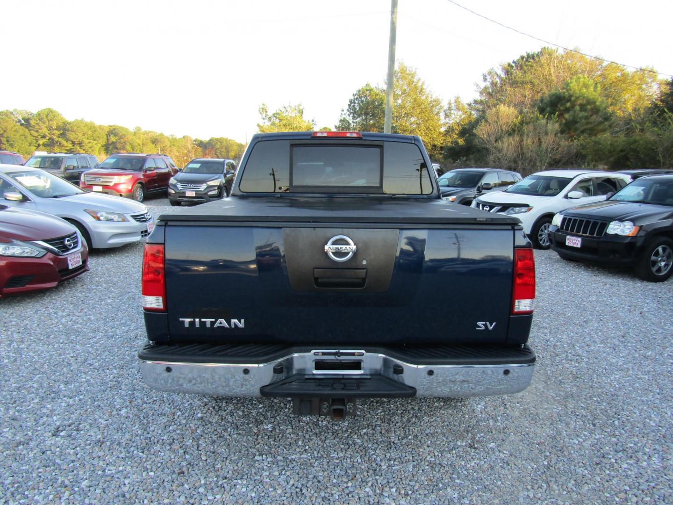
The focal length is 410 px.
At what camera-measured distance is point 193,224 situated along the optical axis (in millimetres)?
2217

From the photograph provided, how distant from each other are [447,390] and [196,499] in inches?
57.6

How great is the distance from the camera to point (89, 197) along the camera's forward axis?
26.8 ft

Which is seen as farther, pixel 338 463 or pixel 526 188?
pixel 526 188

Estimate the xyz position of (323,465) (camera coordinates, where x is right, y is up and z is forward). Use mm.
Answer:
(-80, -1281, 2484)

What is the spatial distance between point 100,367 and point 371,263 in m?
2.84

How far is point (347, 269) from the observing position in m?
2.21

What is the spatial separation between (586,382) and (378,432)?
2.04 meters

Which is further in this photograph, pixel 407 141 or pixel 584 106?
pixel 584 106

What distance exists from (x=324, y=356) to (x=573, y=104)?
2867 centimetres

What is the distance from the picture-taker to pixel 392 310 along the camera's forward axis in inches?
89.4

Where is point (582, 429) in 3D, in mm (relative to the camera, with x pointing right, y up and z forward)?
(1734, -1243, 2910)

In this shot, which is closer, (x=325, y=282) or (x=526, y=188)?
(x=325, y=282)

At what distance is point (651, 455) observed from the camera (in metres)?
2.65

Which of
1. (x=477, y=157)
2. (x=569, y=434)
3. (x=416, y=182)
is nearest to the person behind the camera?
(x=569, y=434)

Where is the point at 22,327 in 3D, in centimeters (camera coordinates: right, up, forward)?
(-345, -82, 453)

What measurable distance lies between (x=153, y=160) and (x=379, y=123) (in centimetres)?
3656

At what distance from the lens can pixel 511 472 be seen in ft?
8.08

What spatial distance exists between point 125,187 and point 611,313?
14741mm

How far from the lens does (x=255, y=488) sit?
90.0 inches

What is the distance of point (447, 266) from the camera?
223cm

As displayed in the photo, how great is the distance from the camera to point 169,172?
1809cm

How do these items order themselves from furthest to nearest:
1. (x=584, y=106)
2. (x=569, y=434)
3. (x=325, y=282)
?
(x=584, y=106)
(x=569, y=434)
(x=325, y=282)
